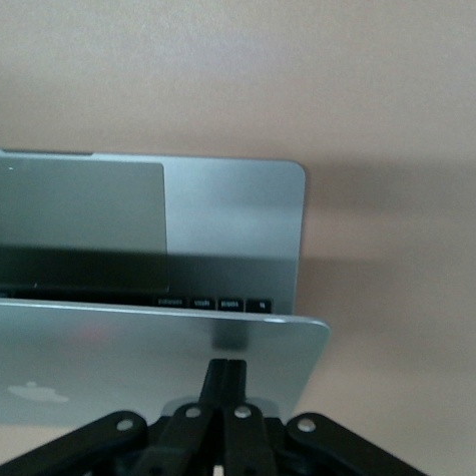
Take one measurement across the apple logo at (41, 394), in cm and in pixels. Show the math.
Physical size ~ 2.7 cm
Opposite edges: (16, 386), (64, 402)
Apparent size = sqrt((64 - 16)**2 + (402 - 386)**2) = 51 px
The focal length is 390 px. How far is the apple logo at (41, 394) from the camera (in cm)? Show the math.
Distance = focal length * physical size / apparent size = 390 * 2.7 / 51 = 20.6 cm
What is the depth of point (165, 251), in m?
0.25
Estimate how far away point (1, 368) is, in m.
0.20
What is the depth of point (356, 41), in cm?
21.3
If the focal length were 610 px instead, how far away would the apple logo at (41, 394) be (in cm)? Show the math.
Distance = focal length * physical size / apparent size = 610 * 2.7 / 51 = 32.3 cm
